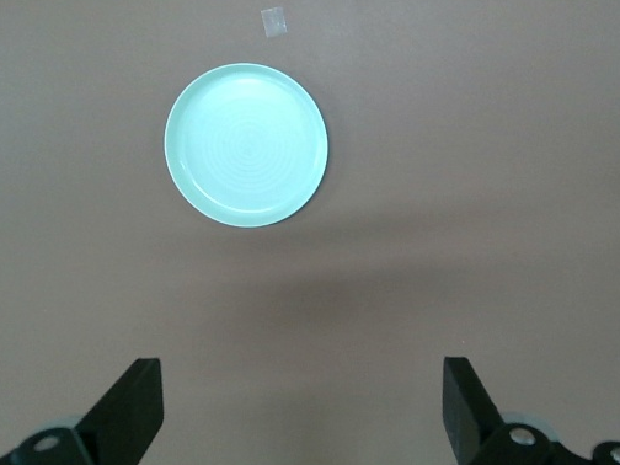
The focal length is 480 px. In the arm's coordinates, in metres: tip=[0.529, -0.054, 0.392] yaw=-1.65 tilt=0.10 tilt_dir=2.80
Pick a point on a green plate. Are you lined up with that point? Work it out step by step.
Green plate: pixel (246, 145)
Spot straight below the gripper: (333, 180)
Gap right in the image ~ -0.100 m
Gap up in the image ~ 0.042 m
Image right, in the arm's axes = (cos(yaw), sin(yaw)) = (cos(-1.65), sin(-1.65)) = (-0.079, -0.997)
Image up, in the arm's axes = (-sin(yaw), cos(yaw)) = (0.997, -0.079)
Move = gap right * image right + gap up * image up = -0.100 * (-0.079, -0.997) + 0.042 * (0.997, -0.079) = (0.050, 0.096) m
Target = tip + move = (0.529, -0.054) + (0.050, 0.096) = (0.579, 0.042) m
Length of the move = sqrt(0.050**2 + 0.096**2) = 0.108 m
Lined up (within 0.02 m)? 0.108 >= 0.02, so no
